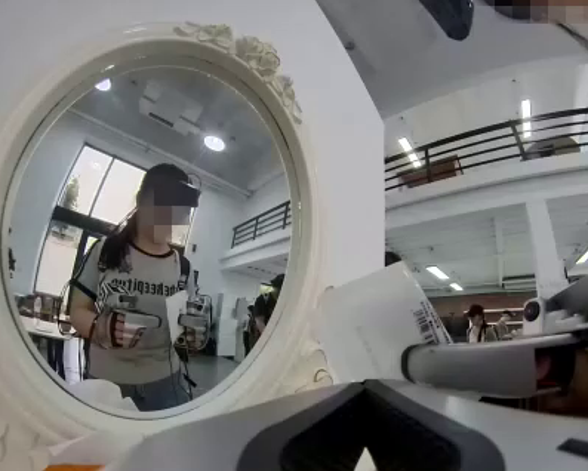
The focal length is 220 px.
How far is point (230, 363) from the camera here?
0.318m

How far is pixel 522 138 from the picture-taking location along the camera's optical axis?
192.3cm

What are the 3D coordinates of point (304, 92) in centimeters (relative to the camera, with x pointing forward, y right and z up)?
(54.2, 1.2, 36.3)

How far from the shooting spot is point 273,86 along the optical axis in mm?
428

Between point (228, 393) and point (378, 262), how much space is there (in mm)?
573

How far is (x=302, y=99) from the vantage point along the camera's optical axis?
1.740 ft

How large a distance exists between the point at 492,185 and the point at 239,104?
2882 mm

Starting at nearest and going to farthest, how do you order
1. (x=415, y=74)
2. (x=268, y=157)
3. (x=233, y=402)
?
(x=233, y=402) < (x=268, y=157) < (x=415, y=74)

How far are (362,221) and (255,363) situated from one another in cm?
48.1

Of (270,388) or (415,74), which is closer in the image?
(270,388)

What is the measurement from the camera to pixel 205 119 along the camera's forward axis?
39.8cm

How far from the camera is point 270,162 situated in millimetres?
465

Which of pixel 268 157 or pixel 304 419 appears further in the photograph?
pixel 268 157

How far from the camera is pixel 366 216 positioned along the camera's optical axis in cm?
67.0

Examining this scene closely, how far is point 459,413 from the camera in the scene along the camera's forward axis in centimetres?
4.7

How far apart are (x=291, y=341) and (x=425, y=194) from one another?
2.911 meters

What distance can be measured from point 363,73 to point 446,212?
2050mm

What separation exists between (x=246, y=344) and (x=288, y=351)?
0.071m

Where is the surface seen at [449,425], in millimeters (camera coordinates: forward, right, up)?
(43, 47, -60)

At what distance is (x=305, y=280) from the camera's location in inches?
15.88

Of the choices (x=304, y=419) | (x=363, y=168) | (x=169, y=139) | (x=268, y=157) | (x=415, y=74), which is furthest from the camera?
(x=415, y=74)

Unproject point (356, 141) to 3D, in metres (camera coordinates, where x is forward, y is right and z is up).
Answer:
(0.716, 0.194, 0.319)

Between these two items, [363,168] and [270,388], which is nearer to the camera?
[270,388]
